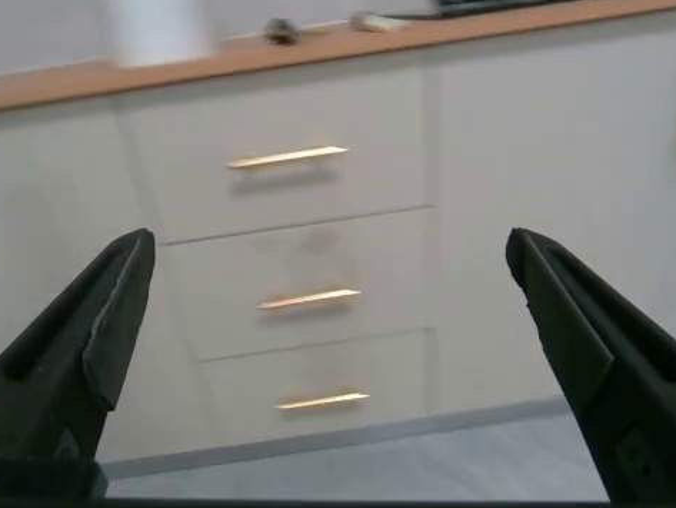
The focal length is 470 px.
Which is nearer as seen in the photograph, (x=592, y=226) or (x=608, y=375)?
(x=608, y=375)

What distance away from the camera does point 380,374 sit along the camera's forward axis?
81.9 cm

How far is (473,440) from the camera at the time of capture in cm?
96.9

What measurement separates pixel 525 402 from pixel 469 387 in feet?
0.42

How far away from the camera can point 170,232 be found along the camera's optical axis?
642 millimetres

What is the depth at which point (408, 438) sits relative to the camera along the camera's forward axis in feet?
3.19

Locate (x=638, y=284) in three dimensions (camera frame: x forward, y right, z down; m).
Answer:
(0.823, 0.499, 0.051)

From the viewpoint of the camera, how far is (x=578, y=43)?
1.984ft

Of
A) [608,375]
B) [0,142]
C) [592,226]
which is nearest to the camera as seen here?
[608,375]

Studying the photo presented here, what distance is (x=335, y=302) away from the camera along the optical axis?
0.74 meters

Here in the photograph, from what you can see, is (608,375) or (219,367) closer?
(608,375)

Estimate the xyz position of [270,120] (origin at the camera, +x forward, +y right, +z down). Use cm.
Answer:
(59.0, -8.7, -16.9)

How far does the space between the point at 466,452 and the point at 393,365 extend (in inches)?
11.38

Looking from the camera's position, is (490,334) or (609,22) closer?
(609,22)

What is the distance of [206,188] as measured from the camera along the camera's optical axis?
619mm

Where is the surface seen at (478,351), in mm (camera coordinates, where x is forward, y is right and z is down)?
(830, 239, 169)

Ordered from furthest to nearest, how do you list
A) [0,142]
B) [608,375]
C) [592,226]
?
[592,226]
[0,142]
[608,375]

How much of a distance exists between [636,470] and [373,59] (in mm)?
559

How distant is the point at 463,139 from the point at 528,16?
16.1 centimetres

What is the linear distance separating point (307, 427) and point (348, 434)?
12.8 cm

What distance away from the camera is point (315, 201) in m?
0.65

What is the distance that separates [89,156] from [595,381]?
624 millimetres

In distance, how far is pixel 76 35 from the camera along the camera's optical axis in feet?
3.26
